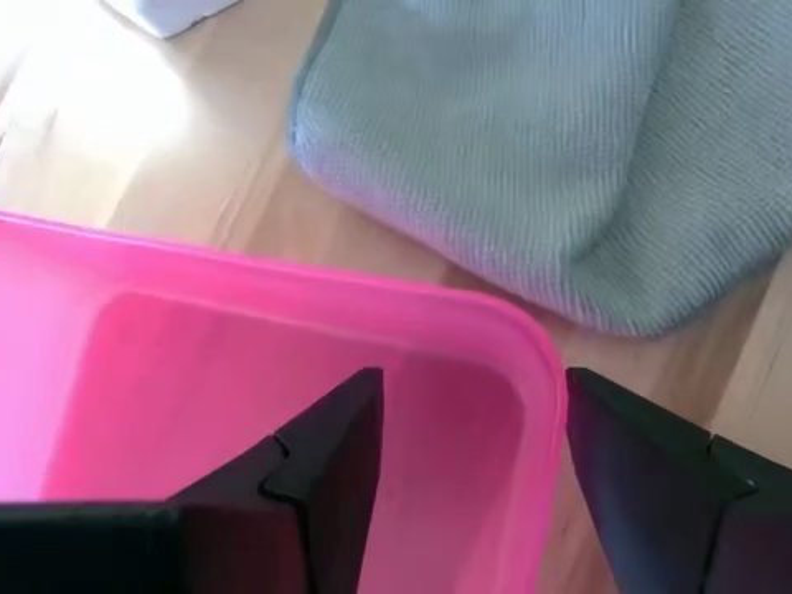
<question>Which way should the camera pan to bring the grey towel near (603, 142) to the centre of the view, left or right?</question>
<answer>right</answer>
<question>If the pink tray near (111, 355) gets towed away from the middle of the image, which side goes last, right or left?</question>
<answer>right</answer>
